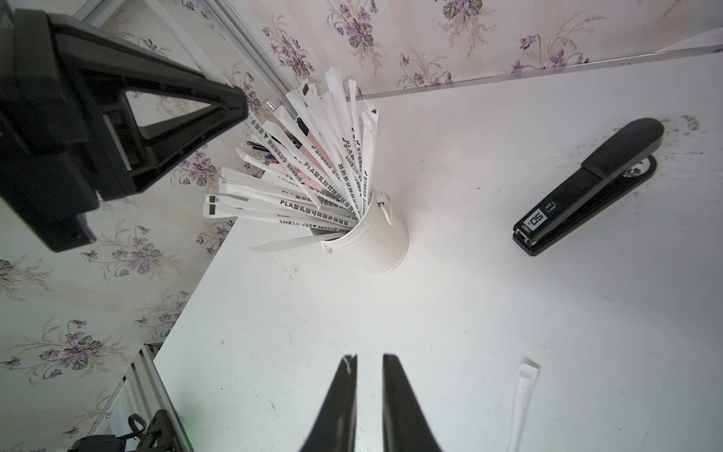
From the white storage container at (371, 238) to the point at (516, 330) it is 6.9 in.
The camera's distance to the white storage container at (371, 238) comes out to 11.6 in.
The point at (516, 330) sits 10.4 in from the camera.
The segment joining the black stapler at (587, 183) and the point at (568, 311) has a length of 4.7 in.
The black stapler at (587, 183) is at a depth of 9.7 in.
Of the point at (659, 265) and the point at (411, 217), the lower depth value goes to the point at (659, 265).
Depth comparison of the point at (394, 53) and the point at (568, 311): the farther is the point at (394, 53).
